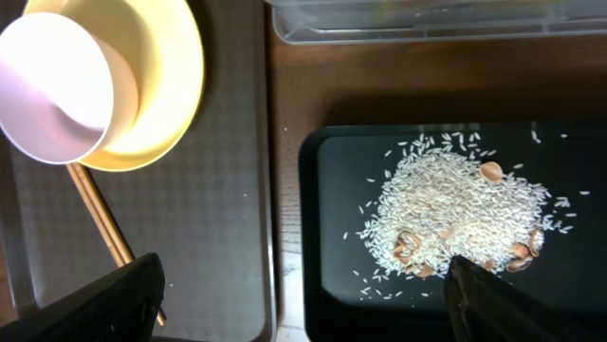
Q1. how far do my fingers have to go to hit the white cup, each way
Give it in cm. Return JSON. Use signs: + is left and up and forward.
A1. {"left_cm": 22.0, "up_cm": 2.4, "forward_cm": 22.0}

Q2. Relative to the gripper, how far over to the left or right is the black tray seen at (342, 160) in cm? Return JSON. Count left as positive.
A2. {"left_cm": -3.5}

